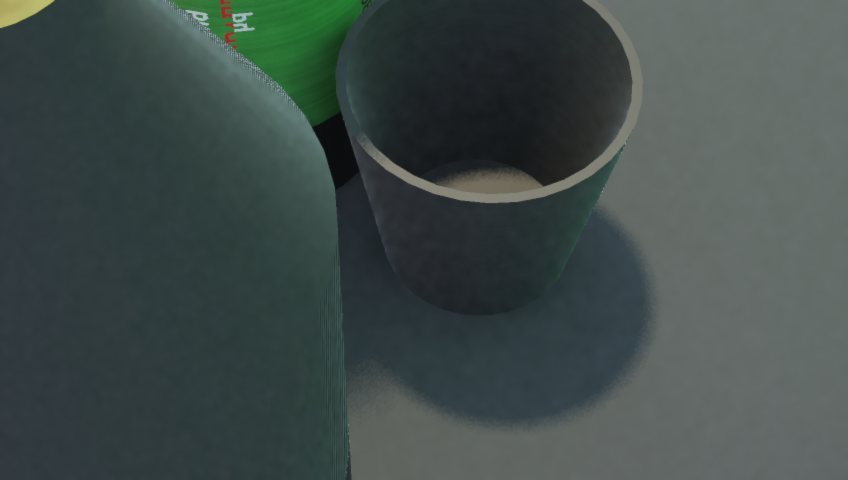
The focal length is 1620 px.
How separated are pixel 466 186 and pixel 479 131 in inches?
0.74

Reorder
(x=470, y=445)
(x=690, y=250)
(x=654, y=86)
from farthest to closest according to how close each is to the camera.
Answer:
(x=654, y=86)
(x=690, y=250)
(x=470, y=445)

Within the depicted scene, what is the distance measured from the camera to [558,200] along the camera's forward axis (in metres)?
0.450

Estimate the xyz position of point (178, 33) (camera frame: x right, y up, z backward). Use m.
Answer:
(-0.034, 0.029, -0.227)

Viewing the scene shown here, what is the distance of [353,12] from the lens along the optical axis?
48.0 centimetres

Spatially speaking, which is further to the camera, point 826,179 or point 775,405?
point 826,179

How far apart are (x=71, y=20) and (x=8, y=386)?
5.3 cm

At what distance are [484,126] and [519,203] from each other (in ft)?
0.314

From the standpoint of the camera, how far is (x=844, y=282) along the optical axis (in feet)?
1.725

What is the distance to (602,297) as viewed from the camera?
0.521 m

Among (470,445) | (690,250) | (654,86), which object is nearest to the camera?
(470,445)

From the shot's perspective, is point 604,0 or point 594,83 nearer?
point 594,83

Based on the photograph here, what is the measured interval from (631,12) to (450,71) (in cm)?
10.3

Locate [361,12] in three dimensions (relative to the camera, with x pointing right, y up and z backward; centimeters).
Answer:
(-1.9, 6.8, -48.5)

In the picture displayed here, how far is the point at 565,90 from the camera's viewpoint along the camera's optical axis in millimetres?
508

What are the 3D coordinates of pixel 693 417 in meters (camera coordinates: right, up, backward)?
(0.083, -0.054, -0.498)

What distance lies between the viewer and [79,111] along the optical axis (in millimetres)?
207

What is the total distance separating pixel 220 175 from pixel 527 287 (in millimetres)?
284

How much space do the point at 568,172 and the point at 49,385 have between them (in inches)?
12.55

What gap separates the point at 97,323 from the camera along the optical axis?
220mm

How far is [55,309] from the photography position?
0.217m

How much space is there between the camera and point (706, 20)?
587 mm

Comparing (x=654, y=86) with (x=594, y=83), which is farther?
(x=654, y=86)
